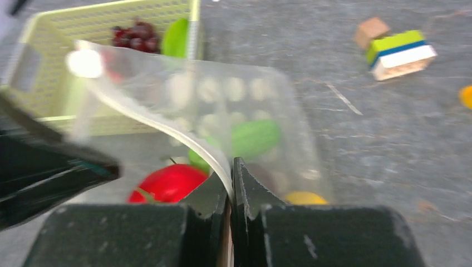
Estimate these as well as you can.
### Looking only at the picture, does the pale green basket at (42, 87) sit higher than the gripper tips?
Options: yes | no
yes

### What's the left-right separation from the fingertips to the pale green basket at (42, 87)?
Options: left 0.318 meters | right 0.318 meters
left 0.318 meters

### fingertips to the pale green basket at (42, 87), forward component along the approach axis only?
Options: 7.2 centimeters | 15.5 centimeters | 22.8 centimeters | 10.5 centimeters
22.8 centimeters

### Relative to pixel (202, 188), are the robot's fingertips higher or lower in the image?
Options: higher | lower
higher

